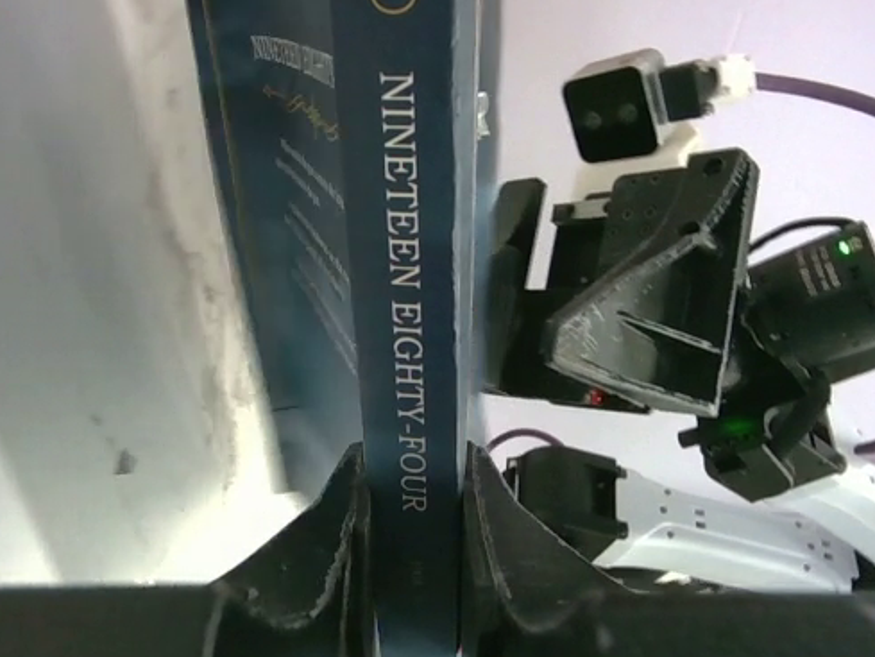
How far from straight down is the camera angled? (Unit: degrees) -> 78°.
